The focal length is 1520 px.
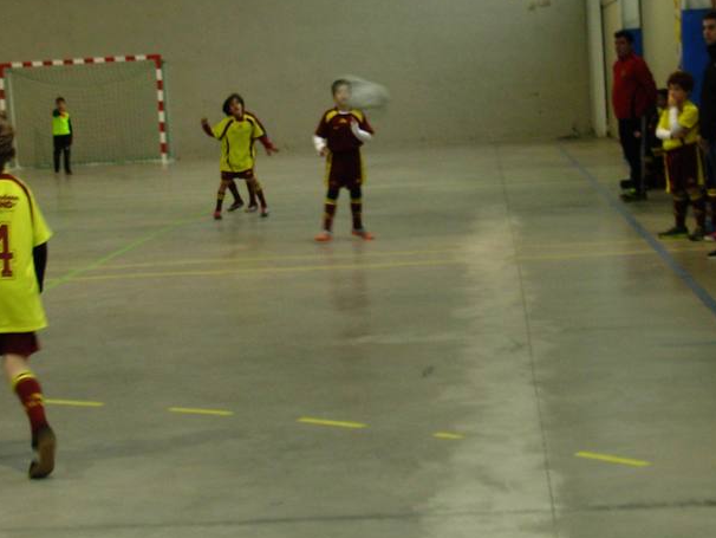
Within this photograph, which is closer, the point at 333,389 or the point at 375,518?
the point at 375,518

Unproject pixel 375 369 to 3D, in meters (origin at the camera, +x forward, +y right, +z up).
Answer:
(9.02, 0.10, -0.59)

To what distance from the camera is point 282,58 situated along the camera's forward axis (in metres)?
35.0

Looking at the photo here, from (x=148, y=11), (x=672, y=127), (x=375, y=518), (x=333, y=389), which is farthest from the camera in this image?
(x=148, y=11)

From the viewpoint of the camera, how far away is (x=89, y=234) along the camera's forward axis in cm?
1839

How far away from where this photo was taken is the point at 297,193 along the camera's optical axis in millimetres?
22895

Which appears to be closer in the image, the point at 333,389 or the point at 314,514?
the point at 314,514

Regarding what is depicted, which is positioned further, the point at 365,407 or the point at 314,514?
the point at 365,407

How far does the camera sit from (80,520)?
20.2ft

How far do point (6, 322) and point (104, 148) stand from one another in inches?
1139

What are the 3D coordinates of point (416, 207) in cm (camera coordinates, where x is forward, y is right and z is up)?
(1962, 75, 79)

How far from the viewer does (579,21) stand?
114ft

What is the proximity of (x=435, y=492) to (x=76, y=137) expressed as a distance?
3042 cm

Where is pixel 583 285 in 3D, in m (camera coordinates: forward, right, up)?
(11.92, 1.76, -0.13)

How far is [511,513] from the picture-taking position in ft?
19.4

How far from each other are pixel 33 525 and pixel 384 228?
11297mm

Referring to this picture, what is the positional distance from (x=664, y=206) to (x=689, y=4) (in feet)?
8.34

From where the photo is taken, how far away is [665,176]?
723 inches

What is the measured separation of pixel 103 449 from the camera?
7357mm

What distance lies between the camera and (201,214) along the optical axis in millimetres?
20198

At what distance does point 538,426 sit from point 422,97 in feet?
91.1

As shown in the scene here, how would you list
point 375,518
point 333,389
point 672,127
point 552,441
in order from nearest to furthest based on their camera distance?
point 375,518
point 552,441
point 333,389
point 672,127

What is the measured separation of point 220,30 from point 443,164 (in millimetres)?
9187
